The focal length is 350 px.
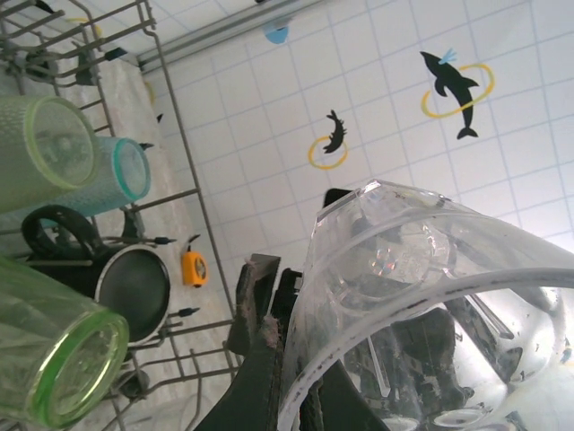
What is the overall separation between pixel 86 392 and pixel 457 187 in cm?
68.9

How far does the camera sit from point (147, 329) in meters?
0.285

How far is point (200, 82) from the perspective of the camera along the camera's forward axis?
0.726 m

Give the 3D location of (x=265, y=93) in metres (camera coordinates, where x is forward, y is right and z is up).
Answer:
(0.711, -0.041, 0.250)

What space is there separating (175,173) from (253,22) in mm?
325

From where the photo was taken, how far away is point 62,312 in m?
0.177

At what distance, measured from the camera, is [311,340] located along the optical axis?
0.077 m

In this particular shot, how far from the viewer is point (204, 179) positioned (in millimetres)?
759

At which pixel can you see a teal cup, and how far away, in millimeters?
[121, 171], 283 millimeters

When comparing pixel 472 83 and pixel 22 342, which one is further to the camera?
pixel 472 83

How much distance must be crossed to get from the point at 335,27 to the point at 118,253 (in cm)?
60.5

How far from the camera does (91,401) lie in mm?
196

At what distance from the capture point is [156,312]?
0.970 ft

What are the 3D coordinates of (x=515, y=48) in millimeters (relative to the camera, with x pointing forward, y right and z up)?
(631, 417, 307)

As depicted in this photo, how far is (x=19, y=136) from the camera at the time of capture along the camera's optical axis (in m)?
0.190

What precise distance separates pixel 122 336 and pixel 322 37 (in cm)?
65.0

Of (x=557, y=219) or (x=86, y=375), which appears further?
(x=557, y=219)
